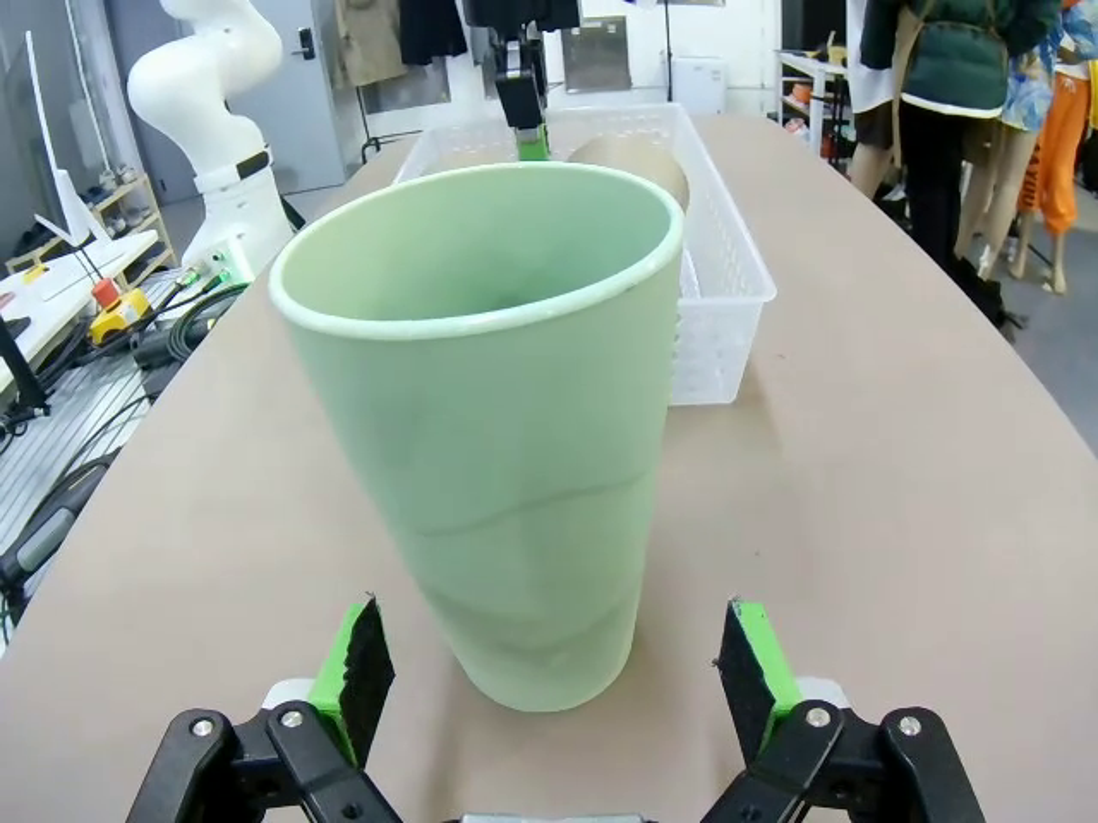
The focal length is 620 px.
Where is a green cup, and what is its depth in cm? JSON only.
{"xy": [489, 431], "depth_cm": 10.4}
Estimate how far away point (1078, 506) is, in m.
0.233
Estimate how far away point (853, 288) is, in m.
0.400
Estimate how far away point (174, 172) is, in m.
3.827
